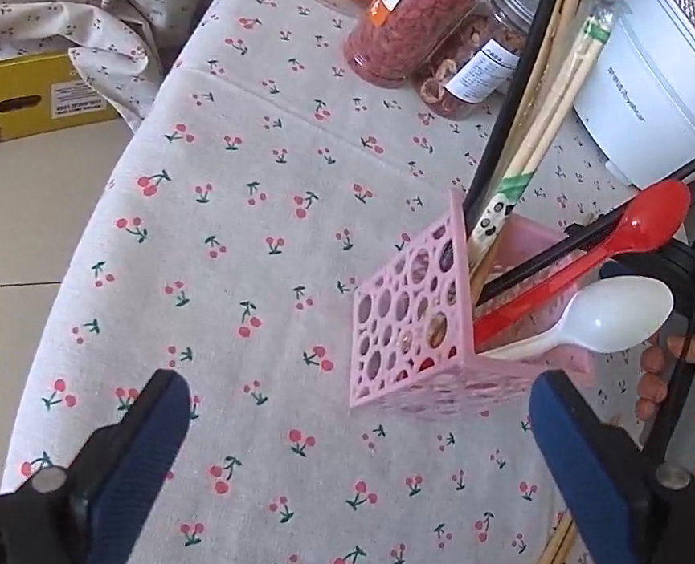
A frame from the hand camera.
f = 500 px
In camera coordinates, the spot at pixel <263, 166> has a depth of 27.4 cm.
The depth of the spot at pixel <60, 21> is 39.5 cm.
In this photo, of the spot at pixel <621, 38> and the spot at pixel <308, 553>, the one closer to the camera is the spot at pixel <308, 553>.
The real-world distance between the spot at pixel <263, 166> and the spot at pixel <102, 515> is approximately 23.1 cm.
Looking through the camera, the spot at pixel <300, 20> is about 33.8 cm away.
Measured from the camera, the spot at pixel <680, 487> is 6.8 cm away.
